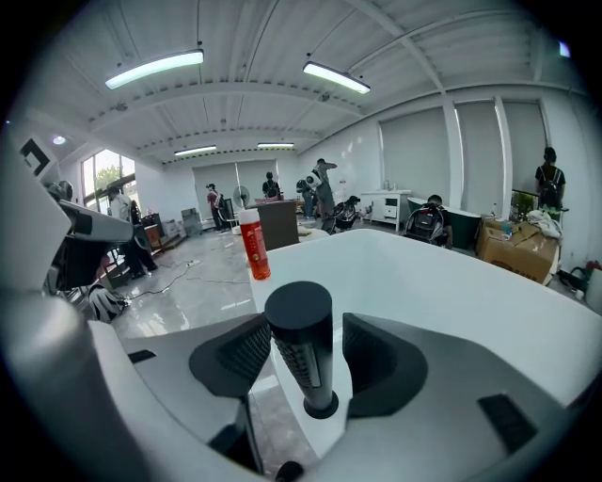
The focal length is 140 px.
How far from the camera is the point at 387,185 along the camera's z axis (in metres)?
3.486

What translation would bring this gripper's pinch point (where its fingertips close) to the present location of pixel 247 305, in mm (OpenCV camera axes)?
(-551, 583, 1187)

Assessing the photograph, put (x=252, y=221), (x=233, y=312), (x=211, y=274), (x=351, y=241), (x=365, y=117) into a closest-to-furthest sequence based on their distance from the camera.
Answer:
(x=252, y=221) < (x=351, y=241) < (x=233, y=312) < (x=211, y=274) < (x=365, y=117)

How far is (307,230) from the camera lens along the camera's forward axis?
8.790 feet

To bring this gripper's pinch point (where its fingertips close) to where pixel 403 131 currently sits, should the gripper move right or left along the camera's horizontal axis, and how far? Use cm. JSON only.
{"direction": "right", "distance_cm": 256.7}

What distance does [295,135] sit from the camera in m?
4.605

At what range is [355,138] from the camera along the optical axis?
3915mm

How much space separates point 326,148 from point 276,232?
491.4 centimetres

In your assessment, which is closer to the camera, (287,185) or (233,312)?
(233,312)

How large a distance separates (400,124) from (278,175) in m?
4.915

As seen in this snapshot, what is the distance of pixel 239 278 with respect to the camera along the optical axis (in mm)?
1782

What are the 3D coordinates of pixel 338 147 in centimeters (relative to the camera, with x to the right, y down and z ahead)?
(120.7, -335.7, 454.4)

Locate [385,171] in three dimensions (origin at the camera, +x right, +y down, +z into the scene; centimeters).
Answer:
(229.1, -196.7, 353.5)

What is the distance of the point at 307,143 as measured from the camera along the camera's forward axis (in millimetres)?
5677

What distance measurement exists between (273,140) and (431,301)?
6443 millimetres

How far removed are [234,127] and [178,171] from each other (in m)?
3.046

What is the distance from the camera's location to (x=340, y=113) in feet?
11.282

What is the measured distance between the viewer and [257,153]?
549.3cm

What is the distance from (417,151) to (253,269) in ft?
14.121

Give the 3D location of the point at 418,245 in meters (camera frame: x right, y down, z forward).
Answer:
(0.573, 0.021, 0.613)

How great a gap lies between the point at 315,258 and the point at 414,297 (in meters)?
0.567

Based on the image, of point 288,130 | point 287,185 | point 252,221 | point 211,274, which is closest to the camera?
point 252,221

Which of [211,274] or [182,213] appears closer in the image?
[211,274]

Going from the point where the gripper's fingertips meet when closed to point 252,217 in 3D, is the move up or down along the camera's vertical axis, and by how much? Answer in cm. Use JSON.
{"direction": "up", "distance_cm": 11.9}

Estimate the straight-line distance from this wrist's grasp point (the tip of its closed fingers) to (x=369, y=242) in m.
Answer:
0.838

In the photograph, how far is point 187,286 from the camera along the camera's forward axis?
5.228ft

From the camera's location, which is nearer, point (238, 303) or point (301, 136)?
point (238, 303)
